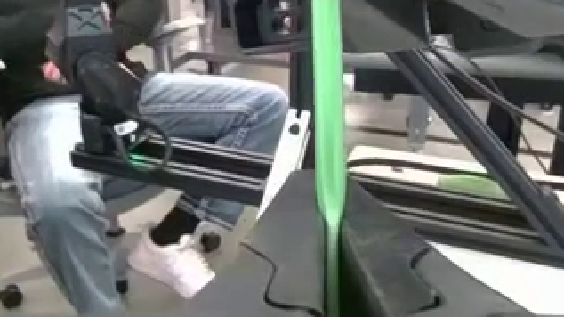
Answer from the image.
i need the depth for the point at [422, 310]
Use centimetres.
About 6.1 cm.

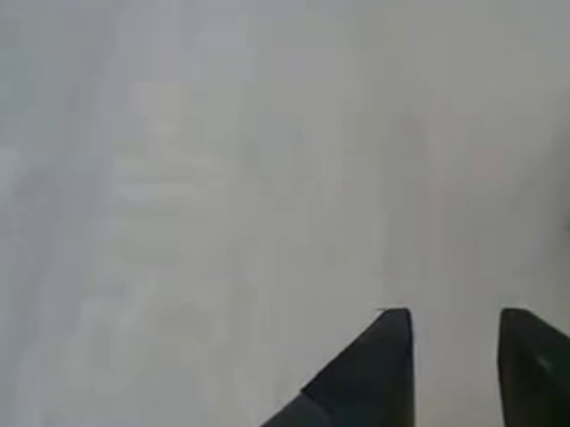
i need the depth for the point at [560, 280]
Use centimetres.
About 18.8 cm.

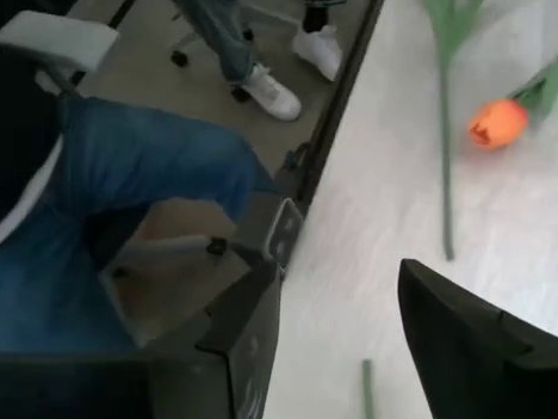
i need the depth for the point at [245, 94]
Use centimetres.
About 139.8 cm.

